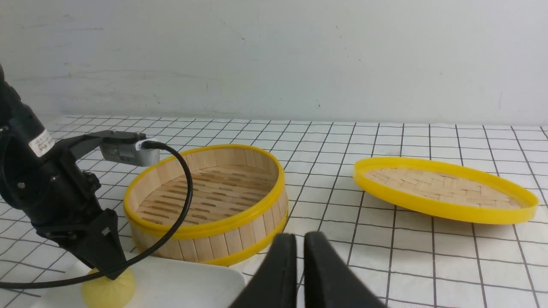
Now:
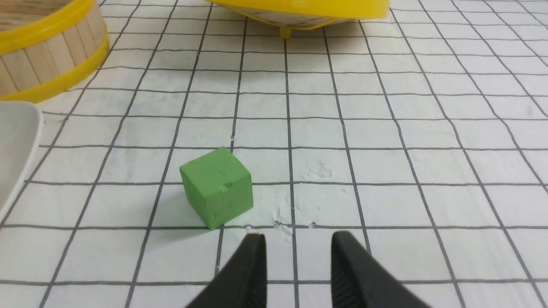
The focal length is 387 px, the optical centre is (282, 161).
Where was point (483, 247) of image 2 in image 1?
out of view
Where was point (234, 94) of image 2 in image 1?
[386, 272]
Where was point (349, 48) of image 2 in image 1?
[495, 232]
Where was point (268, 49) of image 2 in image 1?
[417, 226]
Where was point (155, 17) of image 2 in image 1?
[322, 187]
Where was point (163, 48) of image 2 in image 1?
[328, 218]
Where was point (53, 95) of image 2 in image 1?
[249, 257]
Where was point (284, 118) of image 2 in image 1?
[431, 305]
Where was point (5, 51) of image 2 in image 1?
[227, 229]
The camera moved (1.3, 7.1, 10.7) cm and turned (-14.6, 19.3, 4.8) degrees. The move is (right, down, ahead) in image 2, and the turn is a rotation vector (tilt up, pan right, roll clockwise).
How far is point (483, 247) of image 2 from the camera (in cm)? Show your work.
Match in image 1: out of view, so can't triangulate
Depth ~ 26.1 cm
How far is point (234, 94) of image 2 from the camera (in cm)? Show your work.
Match in image 1: (386, 272)
Lens distortion: small
Corrected for the turn = (386, 272) rotated by (14.6, -19.3, -4.8) degrees = (256, 165)
Shift in y = 165 - 94 = 71 px
Pixels from centre = 165 - 161 = 4 px
Depth = (focal length * move down - pixels from centre * move ahead) / shift = (387 * 7.1 - 4 * 10.7) / 71 = (2747.7 - 42.8) / 71 = 2704.9 / 71 = 38.1 cm
